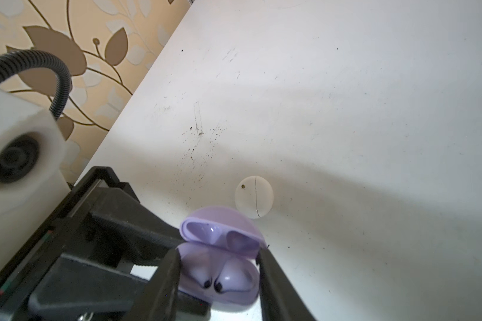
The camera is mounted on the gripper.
The side of the gripper that the lilac case located at (246, 284) is on is the right.
Per the wrist feed, pointing the jaws at the lilac case located at (246, 284) needs a move down.
